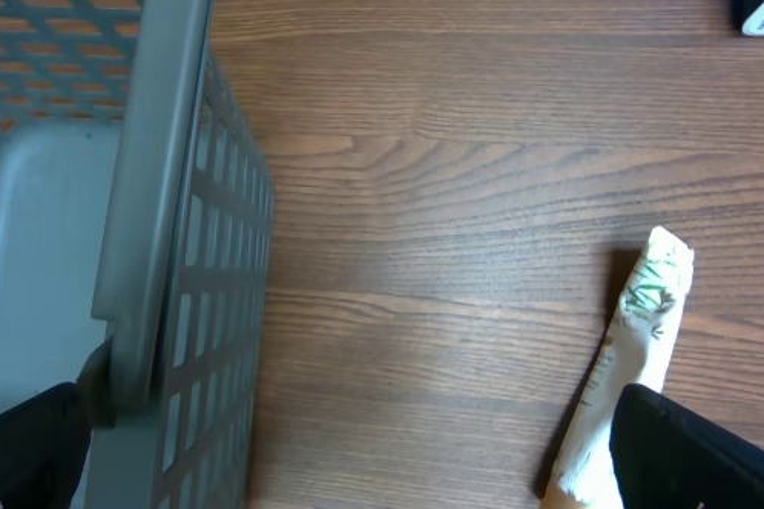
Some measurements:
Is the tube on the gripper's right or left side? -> right
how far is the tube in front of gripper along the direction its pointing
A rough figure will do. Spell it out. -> nineteen centimetres
